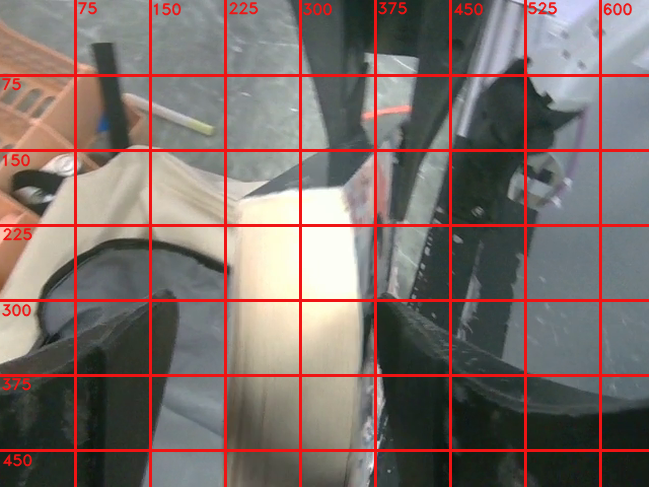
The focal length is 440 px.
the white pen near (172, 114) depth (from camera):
21 inches
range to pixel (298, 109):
23 inches
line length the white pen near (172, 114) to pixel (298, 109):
6 inches
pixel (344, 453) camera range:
4 inches
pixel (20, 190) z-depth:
17 inches
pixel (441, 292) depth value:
20 inches
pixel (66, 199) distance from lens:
16 inches
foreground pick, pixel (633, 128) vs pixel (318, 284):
pixel (318, 284)
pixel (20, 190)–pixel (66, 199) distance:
2 inches
